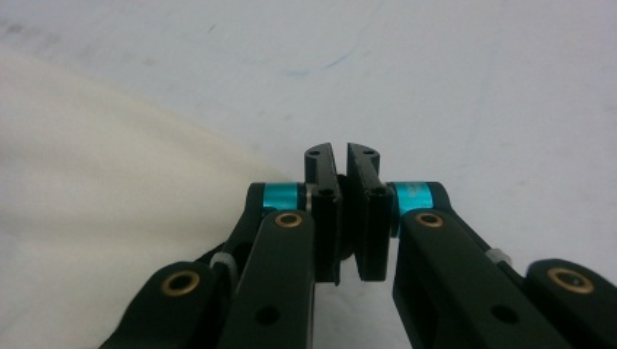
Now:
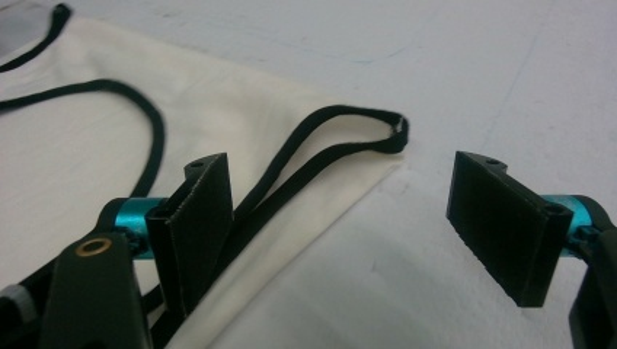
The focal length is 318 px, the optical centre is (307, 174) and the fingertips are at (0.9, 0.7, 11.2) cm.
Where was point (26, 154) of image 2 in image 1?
out of view
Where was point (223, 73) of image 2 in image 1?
[63, 96]
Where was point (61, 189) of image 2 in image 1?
out of view
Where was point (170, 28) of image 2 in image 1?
out of view
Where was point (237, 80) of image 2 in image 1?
[89, 111]
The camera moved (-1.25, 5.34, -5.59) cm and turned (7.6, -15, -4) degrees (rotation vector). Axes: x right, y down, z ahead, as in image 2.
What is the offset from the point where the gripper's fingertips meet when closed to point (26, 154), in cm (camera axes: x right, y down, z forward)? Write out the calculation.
In image 1: out of view, so can't triangulate
Estimated depth ≈ 20.1 cm
Right of the camera ≈ -18.0 cm
Down from the camera ≈ -1.2 cm
From the fingertips = (right, down, depth) − fingertips = (-18.0, -1.2, 20.1) − (0.9, 0.7, 11.2) = (-18.9, -1.9, 8.9) cm
Between the fingers? no
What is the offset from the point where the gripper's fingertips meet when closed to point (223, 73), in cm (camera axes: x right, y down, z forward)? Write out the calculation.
In image 1: (63, 96)
Lens distortion: small
Corrected for the turn = (63, 96) rotated by (-7.6, 15, 4) degrees = (183, 136)
Disparity in y = 136 − 73 = 63 px
Pixels from centre = 136 − 174 = -38 px
Depth = (focal length × move down − pixels from centre × move ahead) ÷ disparity = (318 × 5.34 − (-38) × (-5.59)) ÷ 63 = (1698.12 − 212.42) ÷ 63 = 1485.7 ÷ 63 = 23.6 cm
Right of the camera = (x − centre x) × depth ÷ focal length = (223 − 307) × 23.6 ÷ 318 = -6.2 cm
Down from the camera = (y − centre y) × depth ÷ focal length = (73 − 174) × 23.6 ÷ 318 = -7.5 cm
From the fingertips = (right, down, depth) − fingertips = (-6.2, -7.5, 23.6) − (0.9, 0.7, 11.2) = (-7.1, -8.2, 12.4) cm
Between the fingers? no
